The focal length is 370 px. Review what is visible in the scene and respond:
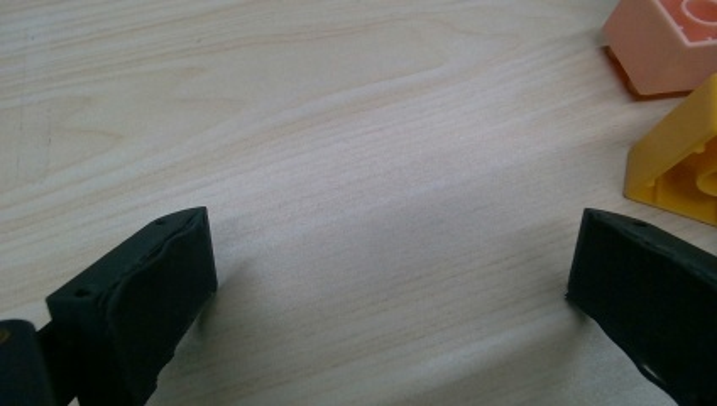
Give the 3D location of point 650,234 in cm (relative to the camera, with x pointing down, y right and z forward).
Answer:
(0.6, 5.3, 6.7)

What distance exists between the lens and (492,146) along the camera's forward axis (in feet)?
0.379

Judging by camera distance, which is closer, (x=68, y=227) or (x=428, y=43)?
(x=68, y=227)

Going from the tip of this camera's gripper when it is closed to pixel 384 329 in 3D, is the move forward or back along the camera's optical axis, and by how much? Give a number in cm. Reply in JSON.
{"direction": "back", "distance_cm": 2.1}

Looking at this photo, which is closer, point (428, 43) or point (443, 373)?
point (443, 373)

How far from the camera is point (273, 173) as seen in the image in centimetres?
11.4

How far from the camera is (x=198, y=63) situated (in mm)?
136

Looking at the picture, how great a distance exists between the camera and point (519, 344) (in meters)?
0.090

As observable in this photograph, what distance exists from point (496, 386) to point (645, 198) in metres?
0.068

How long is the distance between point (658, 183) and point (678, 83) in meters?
0.037

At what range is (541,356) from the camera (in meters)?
0.089

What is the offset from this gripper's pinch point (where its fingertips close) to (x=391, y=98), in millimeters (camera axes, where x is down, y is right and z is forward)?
(-43, 2, 12)

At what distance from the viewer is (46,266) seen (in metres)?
0.102

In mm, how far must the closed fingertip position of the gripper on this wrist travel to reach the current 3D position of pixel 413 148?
26

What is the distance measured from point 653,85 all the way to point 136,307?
15.0 centimetres

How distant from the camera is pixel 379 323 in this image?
0.305 feet

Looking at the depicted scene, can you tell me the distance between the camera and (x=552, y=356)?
0.290ft

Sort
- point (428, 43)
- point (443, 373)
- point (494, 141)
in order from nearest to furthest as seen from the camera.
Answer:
point (443, 373) < point (494, 141) < point (428, 43)

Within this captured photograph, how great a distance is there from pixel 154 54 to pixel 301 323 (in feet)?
0.383

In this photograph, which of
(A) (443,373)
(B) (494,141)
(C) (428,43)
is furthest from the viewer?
(C) (428,43)

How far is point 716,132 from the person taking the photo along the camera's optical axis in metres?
0.080

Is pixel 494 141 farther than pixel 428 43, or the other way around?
pixel 428 43

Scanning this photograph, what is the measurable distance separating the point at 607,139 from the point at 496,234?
0.051 meters

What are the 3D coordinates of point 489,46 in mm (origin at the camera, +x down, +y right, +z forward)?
(-58, 49, 136)

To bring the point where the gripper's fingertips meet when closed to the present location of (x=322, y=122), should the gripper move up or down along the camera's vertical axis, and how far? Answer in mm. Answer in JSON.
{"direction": "up", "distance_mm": 34}

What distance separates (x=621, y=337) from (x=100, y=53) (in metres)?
0.185

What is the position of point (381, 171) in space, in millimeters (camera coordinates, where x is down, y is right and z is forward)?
(-10, 7, 113)
